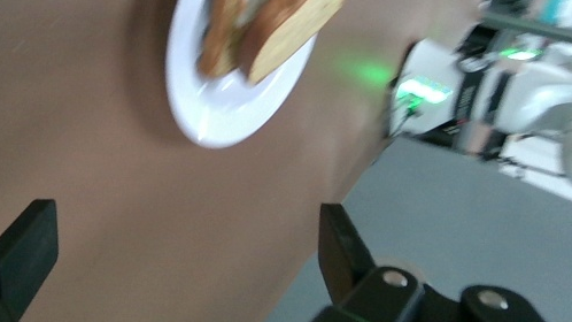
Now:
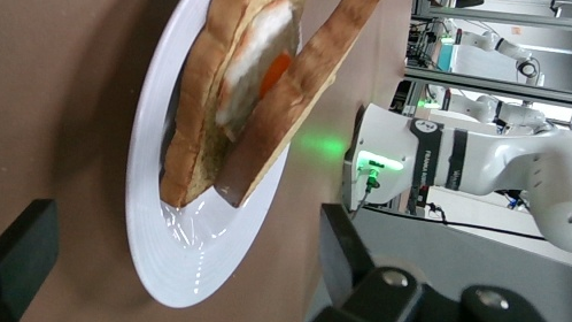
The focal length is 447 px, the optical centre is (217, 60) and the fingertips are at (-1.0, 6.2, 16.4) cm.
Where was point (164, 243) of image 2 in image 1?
[196, 99]
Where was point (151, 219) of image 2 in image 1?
[186, 79]
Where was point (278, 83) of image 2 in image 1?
out of view
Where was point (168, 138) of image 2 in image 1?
[205, 33]
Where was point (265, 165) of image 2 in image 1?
[261, 53]
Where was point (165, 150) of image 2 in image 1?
[203, 40]
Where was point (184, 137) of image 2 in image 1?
[214, 32]
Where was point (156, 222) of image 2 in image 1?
[191, 86]
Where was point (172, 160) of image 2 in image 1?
[207, 47]
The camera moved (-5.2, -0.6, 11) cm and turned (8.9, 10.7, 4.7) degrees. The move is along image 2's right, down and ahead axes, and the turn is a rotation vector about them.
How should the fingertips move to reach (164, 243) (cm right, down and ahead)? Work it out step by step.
Same point in image 1: (196, 99)
Lens distortion: small
With the camera's turn undone = (196, 99) rotated by (-8.9, -10.7, -4.7) degrees = (115, 178)
Parallax in y = 178 − 243 = -65 px
Pixels from centre = 178 − 60 = 118 px
Depth = (focal length × move down − pixels from centre × move ahead) / parallax = (447 × (-0.6) − 118 × 11) / (-65) = (-268.2 − 1298) / (-65) = -1566.2 / (-65) = 24.1 cm
Right of the camera = (x − centre x) × depth / focal length = (164 − 217) × 24.1 / 447 = -2.9 cm
Down from the camera = (y − centre y) × depth / focal length = (243 − 60) × 24.1 / 447 = 9.9 cm
Offset = (right, down, depth) − fingertips = (-2.9, 9.9, 24.1) − (-1.0, 6.2, 16.4) = (-1.9, 3.7, 7.7) cm
Would the fingertips close on that exact spot? no
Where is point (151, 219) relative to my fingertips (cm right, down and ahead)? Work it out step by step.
Same point in image 1: (186, 79)
Lens distortion: small
With the camera's turn undone = (186, 79) rotated by (-8.9, -10.7, -4.7) degrees = (103, 158)
Parallax in y = 158 − 219 = -61 px
Pixels from centre = 158 − 60 = 98 px
Depth = (focal length × move down − pixels from centre × move ahead) / parallax = (447 × (-0.6) − 98 × 11) / (-61) = (-268.2 − 1078) / (-61) = -1346.2 / (-61) = 22.1 cm
Right of the camera = (x − centre x) × depth / focal length = (151 − 217) × 22.1 / 447 = -3.3 cm
Down from the camera = (y − centre y) × depth / focal length = (219 − 60) × 22.1 / 447 = 7.9 cm
Offset = (right, down, depth) − fingertips = (-3.3, 7.9, 22.1) − (-1.0, 6.2, 16.4) = (-2.3, 1.7, 5.7) cm
Would the fingertips close on that exact spot? no
